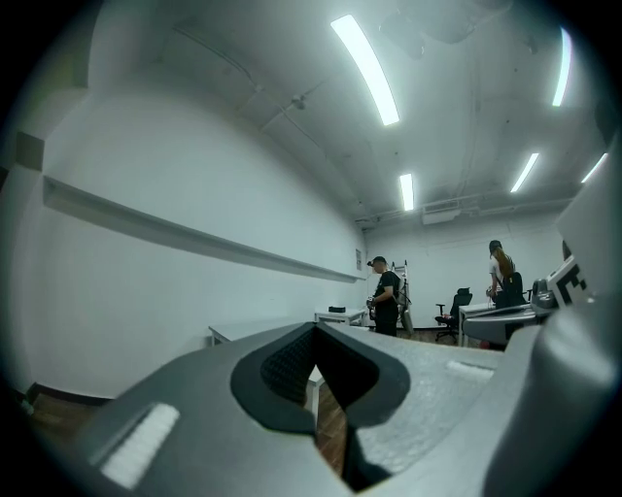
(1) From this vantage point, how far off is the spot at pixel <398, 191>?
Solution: The spot at pixel <398, 191> sits about 2.89 m away.
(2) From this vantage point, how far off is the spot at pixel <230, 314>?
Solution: The spot at pixel <230, 314> sits about 1.15 m away.
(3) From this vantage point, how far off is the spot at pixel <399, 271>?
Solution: The spot at pixel <399, 271> sits about 3.46 m away.
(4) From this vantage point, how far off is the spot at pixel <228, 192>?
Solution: The spot at pixel <228, 192> sits about 1.17 m away.
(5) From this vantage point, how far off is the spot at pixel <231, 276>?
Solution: The spot at pixel <231, 276> sits about 1.24 m away.
